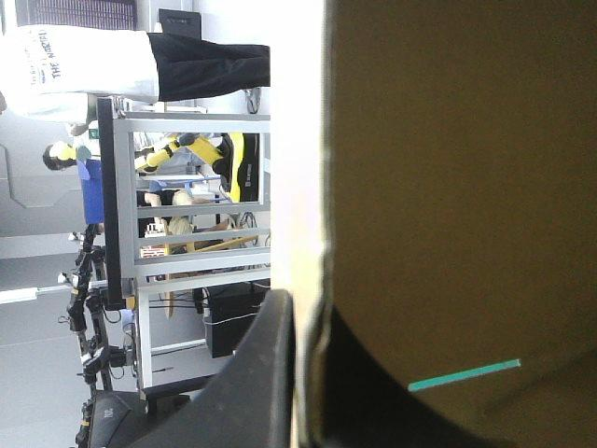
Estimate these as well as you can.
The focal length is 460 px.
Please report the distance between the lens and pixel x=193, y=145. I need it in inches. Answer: 132.8 in.
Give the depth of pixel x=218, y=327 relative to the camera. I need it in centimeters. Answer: 205.7 cm.
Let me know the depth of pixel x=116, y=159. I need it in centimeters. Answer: 149.7 cm.
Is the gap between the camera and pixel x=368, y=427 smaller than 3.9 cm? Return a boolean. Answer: False
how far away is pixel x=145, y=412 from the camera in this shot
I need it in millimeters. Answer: 1467 mm.
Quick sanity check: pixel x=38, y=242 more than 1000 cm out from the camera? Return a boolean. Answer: False
